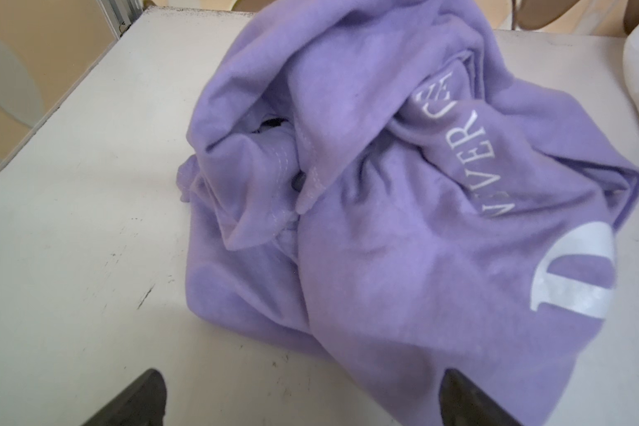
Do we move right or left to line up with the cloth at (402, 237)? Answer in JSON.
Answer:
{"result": "right"}
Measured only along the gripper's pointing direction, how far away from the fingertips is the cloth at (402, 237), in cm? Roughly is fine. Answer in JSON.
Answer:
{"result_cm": 4}
